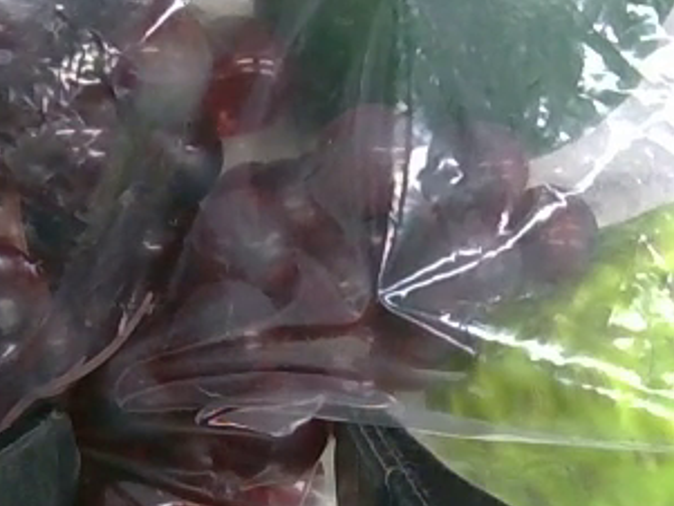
depth to the point at 607,245 (centimetres) = 15.0
depth to the point at 466,77 (centimetres) = 13.1
depth to the point at 276,379 (centimetres) = 11.6
depth to the point at 516,274 (centimetres) = 13.2
